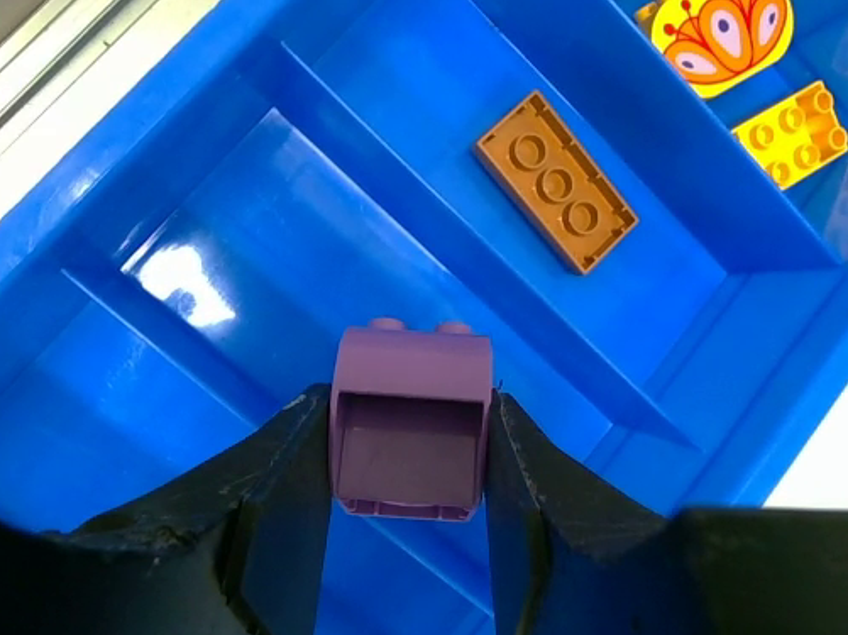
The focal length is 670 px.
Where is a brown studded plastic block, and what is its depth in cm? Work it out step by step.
Position in the image: (530, 151)
Opposite edges: (505, 119), (609, 250)
Size in pixels = √((609 − 505)² + (250 − 119)²) = 167 px
Physical size ≈ 6.4 cm
Distance from the camera = focal length × physical size ÷ size in pixels = 670 × 6.4 ÷ 167 = 25.7 cm
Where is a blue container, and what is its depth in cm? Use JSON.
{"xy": [286, 190], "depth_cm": 23.6}
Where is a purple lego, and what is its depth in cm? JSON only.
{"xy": [410, 400], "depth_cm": 14.1}
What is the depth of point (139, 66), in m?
0.233
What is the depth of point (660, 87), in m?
0.220
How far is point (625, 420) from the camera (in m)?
0.252
